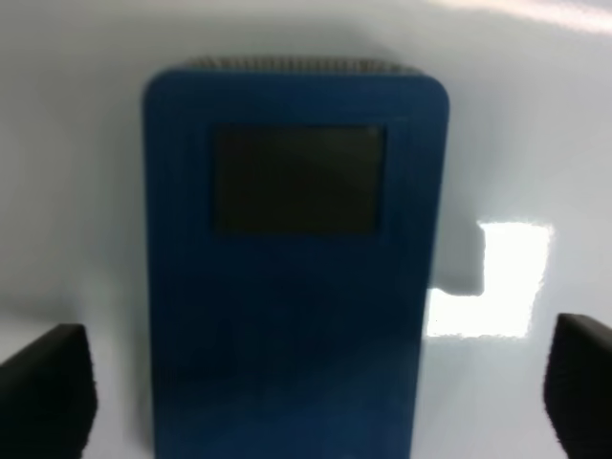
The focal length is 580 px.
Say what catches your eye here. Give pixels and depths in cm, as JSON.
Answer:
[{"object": "eraser", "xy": [297, 288], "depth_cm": 10.7}]

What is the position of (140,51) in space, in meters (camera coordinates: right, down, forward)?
(-0.033, -0.035, 0.115)

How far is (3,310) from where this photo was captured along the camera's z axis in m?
0.123

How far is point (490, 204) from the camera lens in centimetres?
13.3

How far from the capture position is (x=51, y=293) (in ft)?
0.407

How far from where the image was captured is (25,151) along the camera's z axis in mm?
117

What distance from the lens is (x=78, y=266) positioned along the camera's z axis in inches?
4.85

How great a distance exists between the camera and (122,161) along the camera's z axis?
0.392 ft

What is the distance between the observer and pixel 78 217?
0.121m

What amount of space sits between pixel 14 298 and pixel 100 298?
0.056 ft

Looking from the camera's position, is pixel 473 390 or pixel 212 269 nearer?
pixel 212 269

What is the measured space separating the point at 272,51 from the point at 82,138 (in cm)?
4.2

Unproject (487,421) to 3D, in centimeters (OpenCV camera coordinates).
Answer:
(4.5, 4.8, 14.9)

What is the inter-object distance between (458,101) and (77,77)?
0.078m

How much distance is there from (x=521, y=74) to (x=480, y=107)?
11 mm

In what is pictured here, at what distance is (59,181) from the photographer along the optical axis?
0.389 ft
